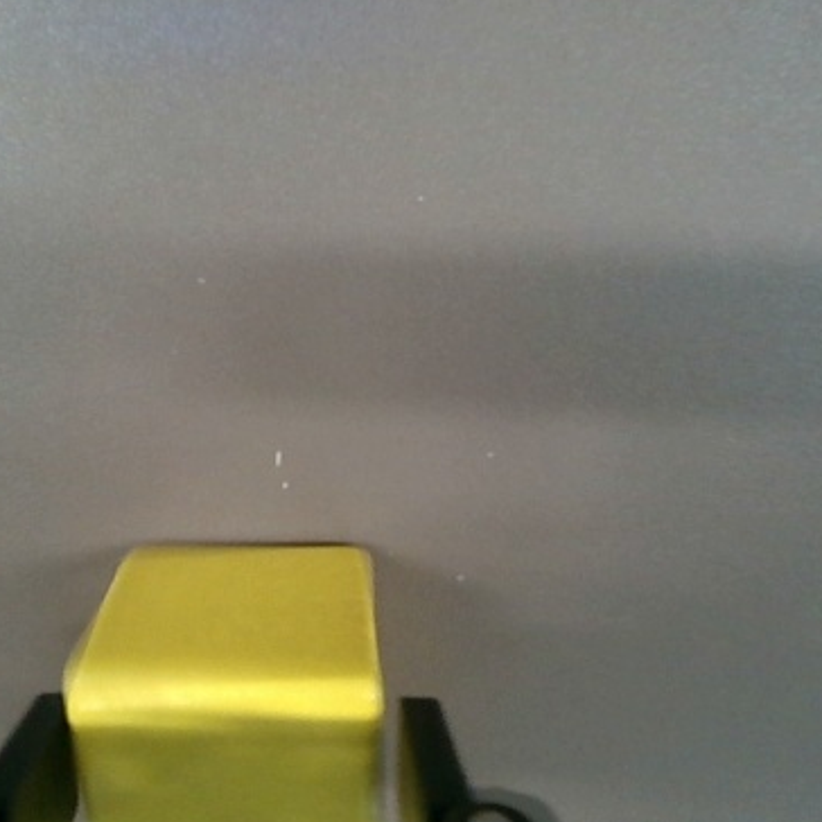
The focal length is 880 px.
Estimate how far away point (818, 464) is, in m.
0.176
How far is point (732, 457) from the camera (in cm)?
17.6
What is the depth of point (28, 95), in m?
0.157
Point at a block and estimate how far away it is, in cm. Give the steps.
Position in the image: (226, 750)
Endpoints: (73, 738), (385, 734)
Span in pixels = √((385 − 73)² + (738 − 734)²) = 312 px
Physical span ≈ 4.9 cm
Depth = focal length × physical span ÷ span in pixels = 880 × 4.9 ÷ 312 = 13.8 cm
